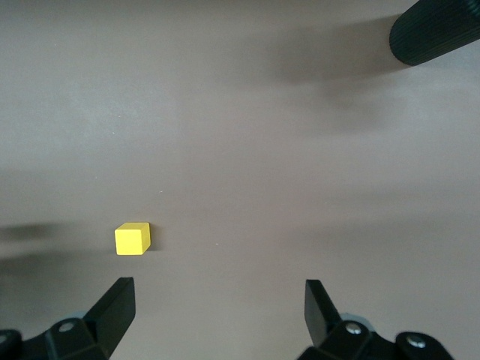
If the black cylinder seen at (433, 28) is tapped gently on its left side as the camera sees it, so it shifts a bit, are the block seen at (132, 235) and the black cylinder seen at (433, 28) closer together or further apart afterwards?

Further apart.

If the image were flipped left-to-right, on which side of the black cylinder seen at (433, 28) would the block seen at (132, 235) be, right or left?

Right.

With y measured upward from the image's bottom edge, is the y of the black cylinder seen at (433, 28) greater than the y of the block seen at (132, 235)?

Yes.

